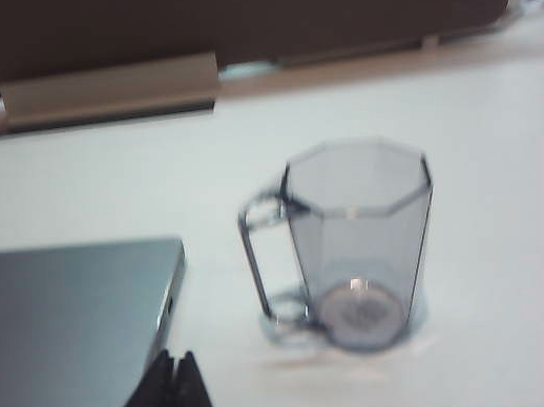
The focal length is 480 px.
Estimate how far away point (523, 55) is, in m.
0.638
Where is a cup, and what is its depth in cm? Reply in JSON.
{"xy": [353, 201], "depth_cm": 30.7}
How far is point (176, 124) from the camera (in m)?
0.659
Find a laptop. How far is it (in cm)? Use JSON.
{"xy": [33, 343], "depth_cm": 31.8}
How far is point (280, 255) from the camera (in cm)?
37.9
